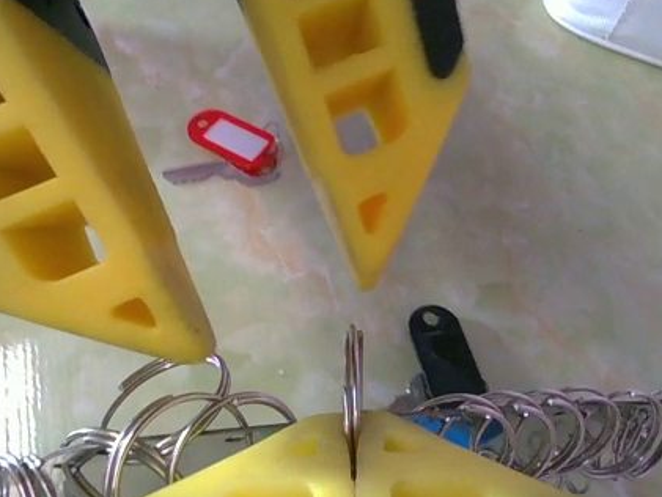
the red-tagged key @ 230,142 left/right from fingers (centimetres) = 5.4 to the left
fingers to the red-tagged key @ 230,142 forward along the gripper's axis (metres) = 0.205
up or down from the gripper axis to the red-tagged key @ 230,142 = down
